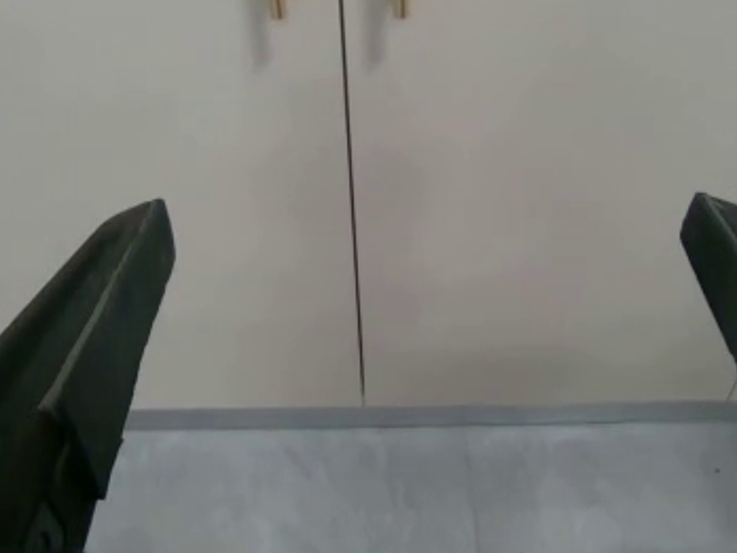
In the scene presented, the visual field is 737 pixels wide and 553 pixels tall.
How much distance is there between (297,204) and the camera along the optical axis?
58.3cm

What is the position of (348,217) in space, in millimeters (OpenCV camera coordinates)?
(-18, -51, 593)

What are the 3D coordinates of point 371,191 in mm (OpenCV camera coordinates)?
(2, -70, 574)

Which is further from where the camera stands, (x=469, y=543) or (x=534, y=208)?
(x=469, y=543)

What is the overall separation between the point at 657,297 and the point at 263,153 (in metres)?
0.40

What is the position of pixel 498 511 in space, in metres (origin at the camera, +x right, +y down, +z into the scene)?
(0.146, 0.265, 0.788)

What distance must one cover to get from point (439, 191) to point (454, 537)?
0.41 meters

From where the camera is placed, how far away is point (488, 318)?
678mm

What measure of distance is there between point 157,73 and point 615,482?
66.3 centimetres

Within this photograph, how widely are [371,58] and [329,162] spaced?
9.4 cm

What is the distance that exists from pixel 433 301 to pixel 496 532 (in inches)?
11.43

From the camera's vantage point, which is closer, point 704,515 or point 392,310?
point 392,310

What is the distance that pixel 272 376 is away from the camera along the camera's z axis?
2.399ft

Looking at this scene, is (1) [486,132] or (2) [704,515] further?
(2) [704,515]

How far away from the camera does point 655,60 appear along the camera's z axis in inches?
19.59

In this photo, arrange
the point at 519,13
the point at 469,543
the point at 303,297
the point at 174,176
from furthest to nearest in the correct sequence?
the point at 469,543 > the point at 303,297 > the point at 174,176 > the point at 519,13

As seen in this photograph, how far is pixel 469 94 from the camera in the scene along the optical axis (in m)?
0.52

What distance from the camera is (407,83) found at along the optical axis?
0.51 meters

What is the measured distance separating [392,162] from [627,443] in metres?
0.51

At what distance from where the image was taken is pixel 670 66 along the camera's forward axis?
502 millimetres

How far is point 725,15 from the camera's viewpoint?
47.6cm

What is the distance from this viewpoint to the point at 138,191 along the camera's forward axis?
22.51 inches

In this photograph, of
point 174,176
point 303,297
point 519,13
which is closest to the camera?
point 519,13
